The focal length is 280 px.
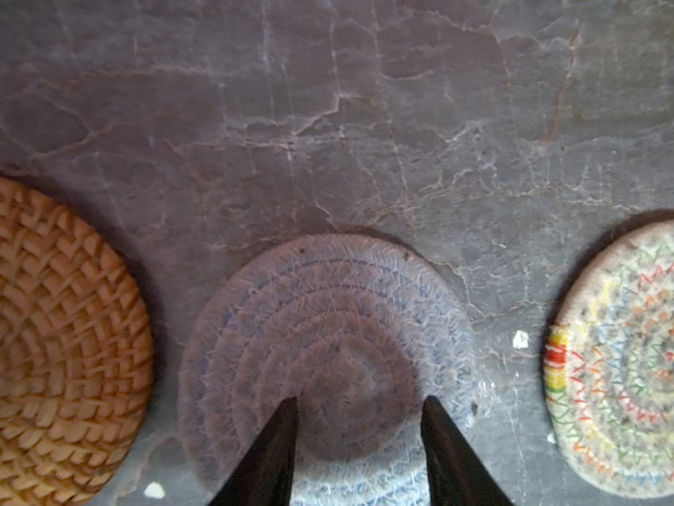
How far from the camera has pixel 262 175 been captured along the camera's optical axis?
9.7 cm

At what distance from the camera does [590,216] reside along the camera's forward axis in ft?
0.337

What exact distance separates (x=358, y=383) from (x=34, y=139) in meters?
0.123

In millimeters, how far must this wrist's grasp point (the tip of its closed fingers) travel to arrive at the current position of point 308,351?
25

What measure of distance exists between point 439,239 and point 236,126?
0.254 ft

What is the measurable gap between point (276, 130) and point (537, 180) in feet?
0.313

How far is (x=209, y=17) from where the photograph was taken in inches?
3.59

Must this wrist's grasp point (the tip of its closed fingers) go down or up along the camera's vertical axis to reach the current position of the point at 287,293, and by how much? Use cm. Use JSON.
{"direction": "up", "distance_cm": 3.8}

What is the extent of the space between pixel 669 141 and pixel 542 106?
56 mm

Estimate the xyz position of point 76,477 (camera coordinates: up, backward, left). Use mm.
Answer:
(-67, -99, 83)

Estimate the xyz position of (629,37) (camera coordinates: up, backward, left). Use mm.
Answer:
(74, -96, -108)

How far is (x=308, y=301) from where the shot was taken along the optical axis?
95 mm

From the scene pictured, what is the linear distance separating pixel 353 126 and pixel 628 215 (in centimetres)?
11.3

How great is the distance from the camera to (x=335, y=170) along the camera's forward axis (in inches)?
3.83

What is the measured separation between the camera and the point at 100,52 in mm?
91

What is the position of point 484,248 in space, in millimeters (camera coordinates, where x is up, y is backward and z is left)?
(1, -102, -55)

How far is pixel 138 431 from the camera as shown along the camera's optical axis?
10.4cm

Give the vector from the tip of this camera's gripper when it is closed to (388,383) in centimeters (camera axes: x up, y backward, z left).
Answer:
(0.8, -0.4, -1.1)

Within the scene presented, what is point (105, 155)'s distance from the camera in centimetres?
9.5

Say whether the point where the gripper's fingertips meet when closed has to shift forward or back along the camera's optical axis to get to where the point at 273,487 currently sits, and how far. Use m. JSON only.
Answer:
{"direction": "back", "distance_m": 0.023}

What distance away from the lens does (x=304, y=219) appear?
0.324ft

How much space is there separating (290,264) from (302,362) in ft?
0.101
